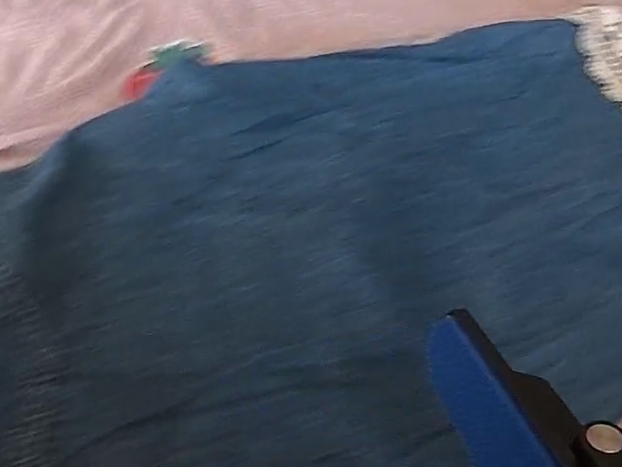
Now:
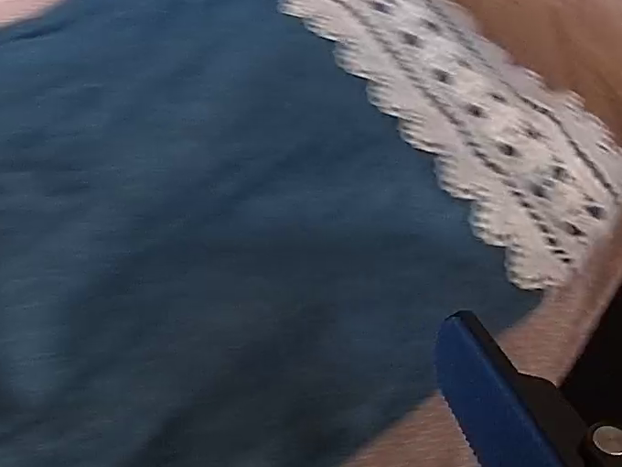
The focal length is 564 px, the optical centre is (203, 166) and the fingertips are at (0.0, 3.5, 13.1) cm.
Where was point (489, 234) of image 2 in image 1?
out of view
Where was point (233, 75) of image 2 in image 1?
[583, 132]
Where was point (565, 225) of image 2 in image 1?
out of view
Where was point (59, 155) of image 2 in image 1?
[482, 160]
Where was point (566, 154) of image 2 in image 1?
out of view
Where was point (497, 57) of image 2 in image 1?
out of view
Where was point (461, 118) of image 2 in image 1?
out of view
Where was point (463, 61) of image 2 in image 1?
out of view
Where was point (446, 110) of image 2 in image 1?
out of view
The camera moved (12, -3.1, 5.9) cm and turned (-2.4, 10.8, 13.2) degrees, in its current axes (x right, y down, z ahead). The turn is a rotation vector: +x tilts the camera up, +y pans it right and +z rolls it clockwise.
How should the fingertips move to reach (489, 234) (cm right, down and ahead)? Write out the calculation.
In image 1: out of view, so can't triangulate
Depth by eye ~ 15.9 cm
Right of the camera ~ 8.9 cm
Down from the camera ~ 2.1 cm
Offset = (right, down, depth) - fingertips = (8.9, 2.1, 15.9) - (0.0, 3.5, 13.1) = (8.9, -1.4, 2.8) cm
Between the fingers? no
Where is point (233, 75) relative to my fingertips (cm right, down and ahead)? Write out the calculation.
In image 1: (583, 132)
Lens distortion: too large to triangulate
Depth by eye ~ 20.1 cm
Right of the camera = (x - centre x) * depth / focal length = (233 - 203) * 20.1 / 564 = 1.1 cm
Down from the camera = (y - centre y) * depth / focal length = (75 - 166) * 20.1 / 564 = -3.2 cm
Offset = (right, down, depth) - fingertips = (1.1, -3.2, 20.1) - (0.0, 3.5, 13.1) = (1.1, -6.7, 7.0) cm
Between the fingers? no
